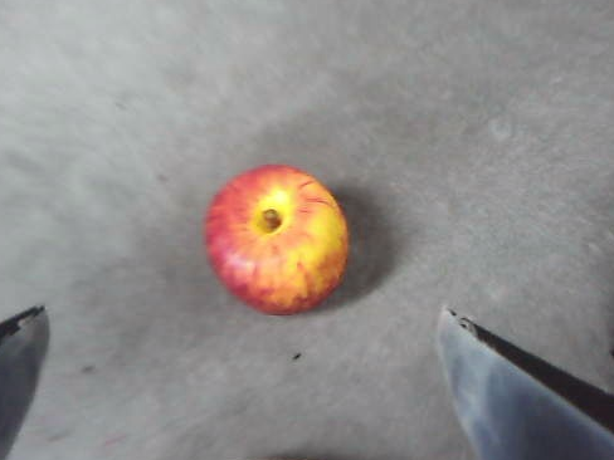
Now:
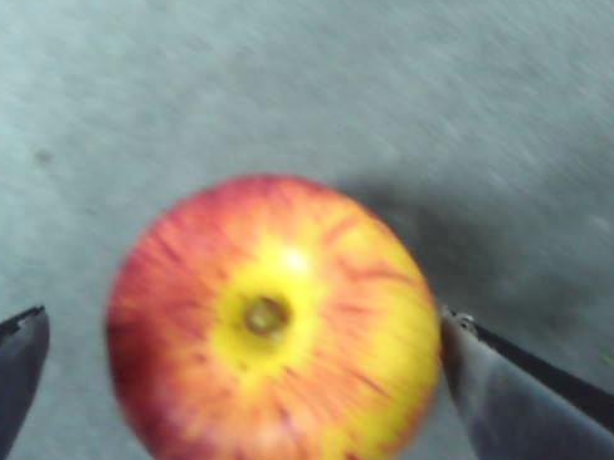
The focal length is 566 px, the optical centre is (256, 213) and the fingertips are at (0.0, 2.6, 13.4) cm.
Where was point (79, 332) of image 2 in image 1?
[176, 263]
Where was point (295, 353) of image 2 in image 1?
[281, 228]
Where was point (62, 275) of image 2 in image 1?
[170, 235]
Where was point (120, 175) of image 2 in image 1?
[201, 186]
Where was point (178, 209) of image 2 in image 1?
[239, 176]
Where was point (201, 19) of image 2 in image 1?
[248, 110]
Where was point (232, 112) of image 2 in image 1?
[261, 154]
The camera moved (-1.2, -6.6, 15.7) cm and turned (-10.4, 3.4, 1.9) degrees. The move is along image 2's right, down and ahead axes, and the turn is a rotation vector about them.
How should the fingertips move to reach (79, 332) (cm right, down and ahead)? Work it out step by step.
Match in image 1: (176, 263)
Lens distortion: small
Corrected for the turn = (176, 263) rotated by (10.4, -3.4, -1.9) degrees = (141, 163)
Parallax in y = 163 − 332 = -169 px
Pixels from centre = 163 − 213 = -50 px
Depth = (focal length × move down − pixels from centre × move ahead) / parallax = (566 × (-6.6) − (-50) × 15.7) / (-169) = (-3735.6 − (-785)) / (-169) = -2950.6 / (-169) = 17.5 cm
Right of the camera = (x − centre x) × depth / focal length = (79 − 256) × 17.5 / 566 = -5.5 cm
Down from the camera = (y − centre y) × depth / focal length = (332 − 213) × 17.5 / 566 = 3.7 cm
From the fingertips = (right, down, depth) − fingertips = (-5.5, 3.7, 17.5) − (0.0, 2.6, 13.4) = (-5.5, 1.1, 4.1) cm
Between the fingers? no
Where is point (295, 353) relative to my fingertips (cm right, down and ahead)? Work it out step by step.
Match in image 1: (281, 228)
Lens distortion: small
Corrected for the turn = (281, 228) rotated by (10.4, -3.4, -1.9) degrees = (246, 124)
Parallax in y = 124 − 353 = -229 px
Pixels from centre = 124 − 213 = -89 px
Depth = (focal length × move down − pixels from centre × move ahead) / parallax = (566 × (-6.6) − (-89) × 15.7) / (-229) = (-3735.6 − (-1397.3)) / (-229) = -2338.3 / (-229) = 10.2 cm
Right of the camera = (x − centre x) × depth / focal length = (295 − 256) × 10.2 / 566 = 0.7 cm
Down from the camera = (y − centre y) × depth / focal length = (353 − 213) × 10.2 / 566 = 2.5 cm
From the fingertips = (right, down, depth) − fingertips = (0.7, 2.5, 10.2) − (0.0, 2.6, 13.4) = (0.7, -0.1, -3.2) cm
Between the fingers? maybe
